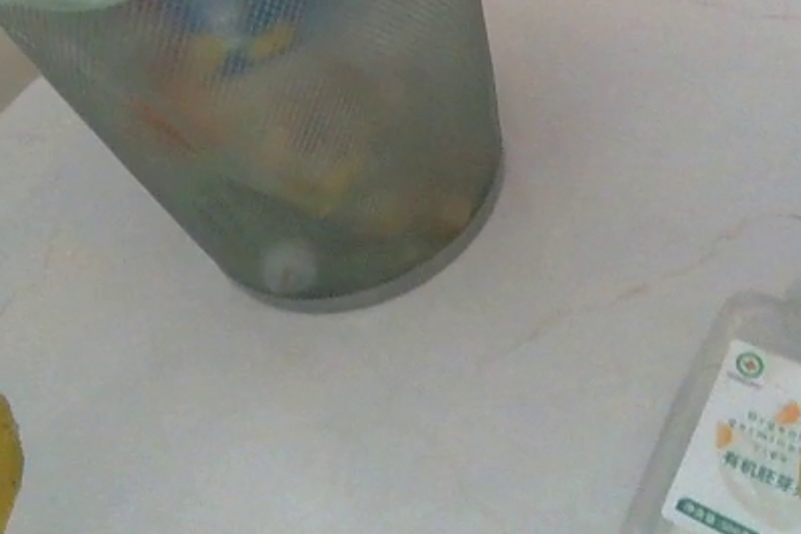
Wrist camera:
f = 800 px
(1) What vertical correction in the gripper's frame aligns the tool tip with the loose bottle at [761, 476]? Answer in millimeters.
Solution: Move the gripper 182 mm down.
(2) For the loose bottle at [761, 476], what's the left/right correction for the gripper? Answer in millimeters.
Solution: 140 mm to the right, roughly.
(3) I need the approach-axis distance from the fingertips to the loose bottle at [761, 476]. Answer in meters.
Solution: Close to 0.153 m.
